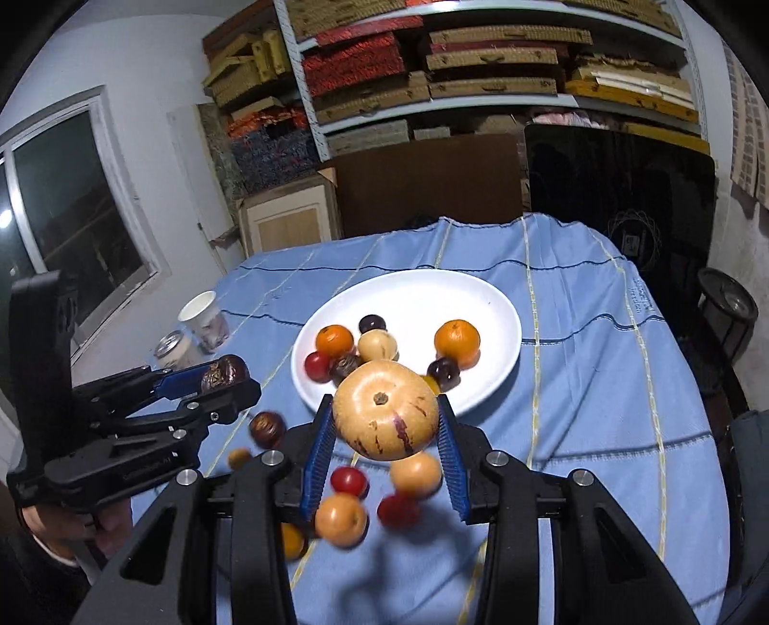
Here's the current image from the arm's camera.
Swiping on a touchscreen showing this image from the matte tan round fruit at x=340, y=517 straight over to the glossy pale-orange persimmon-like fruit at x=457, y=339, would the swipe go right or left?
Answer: right
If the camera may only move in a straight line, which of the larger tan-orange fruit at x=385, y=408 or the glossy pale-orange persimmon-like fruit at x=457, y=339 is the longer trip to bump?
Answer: the glossy pale-orange persimmon-like fruit
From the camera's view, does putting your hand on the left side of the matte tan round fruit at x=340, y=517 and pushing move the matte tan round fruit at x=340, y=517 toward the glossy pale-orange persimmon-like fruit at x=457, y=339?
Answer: yes
